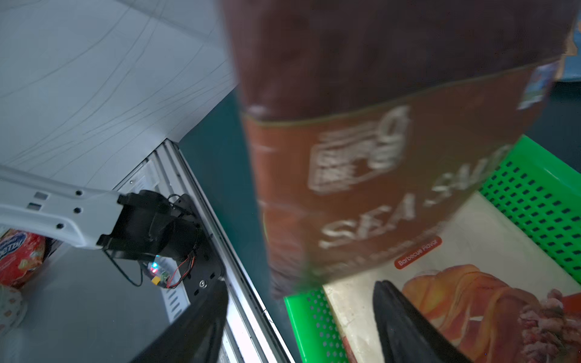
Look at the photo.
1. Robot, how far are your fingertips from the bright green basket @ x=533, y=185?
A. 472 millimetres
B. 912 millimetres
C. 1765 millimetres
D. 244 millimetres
D
